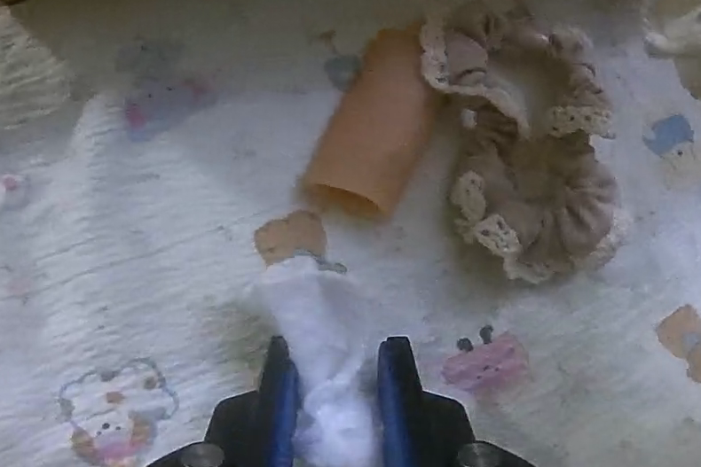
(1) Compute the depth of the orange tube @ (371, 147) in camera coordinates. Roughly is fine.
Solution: approx. 13 centimeters
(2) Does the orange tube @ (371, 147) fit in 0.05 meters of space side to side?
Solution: yes
